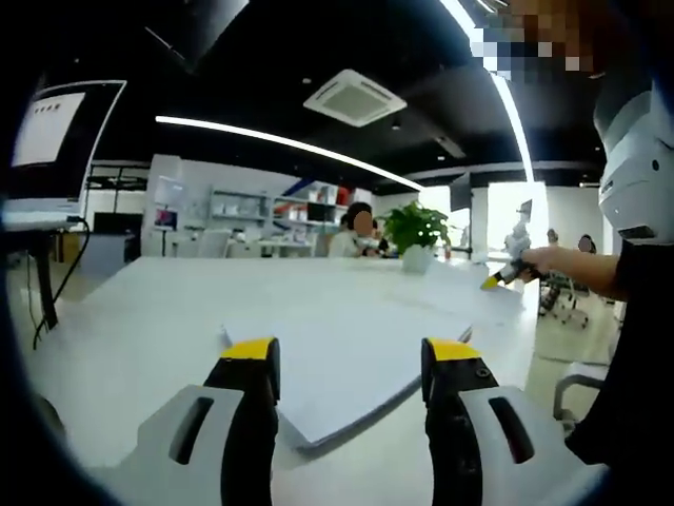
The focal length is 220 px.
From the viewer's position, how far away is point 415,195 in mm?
6094

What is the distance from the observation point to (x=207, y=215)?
173.36 inches

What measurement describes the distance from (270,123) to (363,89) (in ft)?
6.511

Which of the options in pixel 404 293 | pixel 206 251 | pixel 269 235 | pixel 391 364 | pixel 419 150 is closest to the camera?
pixel 391 364

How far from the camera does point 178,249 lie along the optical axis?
2.176 m

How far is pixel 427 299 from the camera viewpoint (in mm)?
519

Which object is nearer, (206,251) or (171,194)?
(206,251)

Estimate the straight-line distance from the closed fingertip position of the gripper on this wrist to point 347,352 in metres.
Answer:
0.122

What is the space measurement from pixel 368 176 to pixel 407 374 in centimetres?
651.3

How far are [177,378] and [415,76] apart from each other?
2963 millimetres

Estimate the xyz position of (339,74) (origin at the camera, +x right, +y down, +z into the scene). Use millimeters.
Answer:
(-83, -1714, 1734)

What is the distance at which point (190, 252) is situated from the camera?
2.229 metres

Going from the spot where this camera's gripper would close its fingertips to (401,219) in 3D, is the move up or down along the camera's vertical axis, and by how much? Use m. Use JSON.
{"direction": "up", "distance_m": 0.168}

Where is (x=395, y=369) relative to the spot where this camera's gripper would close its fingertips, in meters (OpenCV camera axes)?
(0.049, 0.069, 0.066)

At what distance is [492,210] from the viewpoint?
4873mm

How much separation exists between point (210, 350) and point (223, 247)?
81.05 inches

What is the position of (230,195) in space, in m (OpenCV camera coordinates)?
(-2.785, -1.212, 4.656)

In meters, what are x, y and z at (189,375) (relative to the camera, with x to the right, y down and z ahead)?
(-0.152, 0.123, 0.146)

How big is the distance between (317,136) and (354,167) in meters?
2.027

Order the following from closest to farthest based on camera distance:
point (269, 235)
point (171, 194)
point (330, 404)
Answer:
point (330, 404) → point (171, 194) → point (269, 235)

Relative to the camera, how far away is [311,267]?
98.8 centimetres

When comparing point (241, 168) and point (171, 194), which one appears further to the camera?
point (241, 168)

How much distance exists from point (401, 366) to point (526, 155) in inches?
182.22

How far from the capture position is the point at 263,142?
4203 millimetres

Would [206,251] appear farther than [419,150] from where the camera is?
No

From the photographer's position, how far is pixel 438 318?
1.110ft

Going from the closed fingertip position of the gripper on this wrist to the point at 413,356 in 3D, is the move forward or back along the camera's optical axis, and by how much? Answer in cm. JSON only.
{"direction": "forward", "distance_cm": 9.1}
